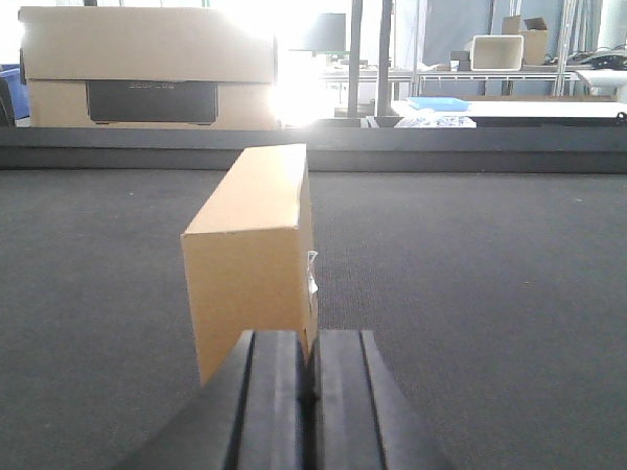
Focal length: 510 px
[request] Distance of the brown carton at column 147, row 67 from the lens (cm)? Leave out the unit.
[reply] 93.4
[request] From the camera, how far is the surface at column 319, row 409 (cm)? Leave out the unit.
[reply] 8.7
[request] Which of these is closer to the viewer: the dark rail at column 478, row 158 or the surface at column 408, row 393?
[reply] surface at column 408, row 393
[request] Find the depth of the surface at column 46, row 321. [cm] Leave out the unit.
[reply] 45.6
